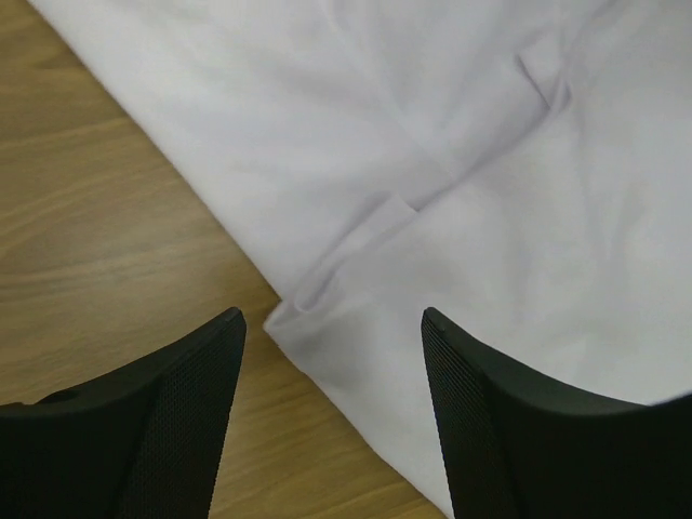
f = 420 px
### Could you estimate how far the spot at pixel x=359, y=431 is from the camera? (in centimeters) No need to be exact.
21 cm

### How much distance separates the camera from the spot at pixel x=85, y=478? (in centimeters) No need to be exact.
6 cm

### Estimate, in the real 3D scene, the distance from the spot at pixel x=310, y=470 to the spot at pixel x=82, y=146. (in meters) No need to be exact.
0.19 m

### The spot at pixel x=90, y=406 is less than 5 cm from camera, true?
no

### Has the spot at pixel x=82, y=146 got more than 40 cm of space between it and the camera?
no

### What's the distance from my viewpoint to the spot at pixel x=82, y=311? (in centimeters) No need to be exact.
19 cm

